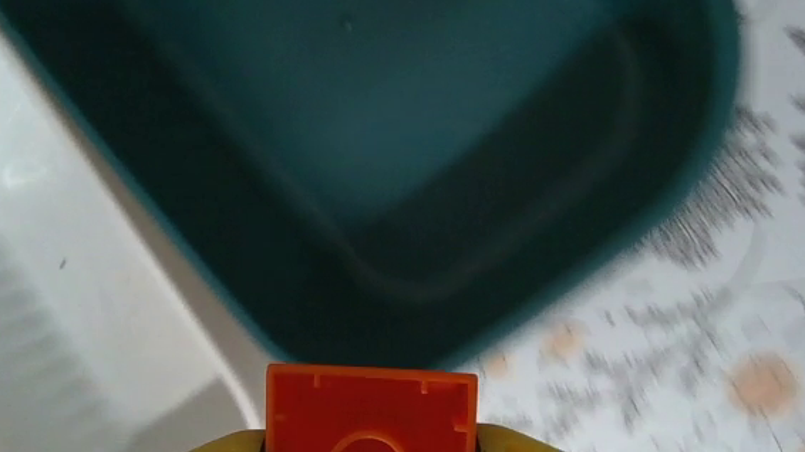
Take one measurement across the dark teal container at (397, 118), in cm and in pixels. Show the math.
True span: about 19.3 cm
Edges: (90, 137), (721, 137)
Span in pixels = 721 - 90 = 631 px
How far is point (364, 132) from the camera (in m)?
0.224
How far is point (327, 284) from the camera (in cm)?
22.7
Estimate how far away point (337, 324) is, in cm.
21.3
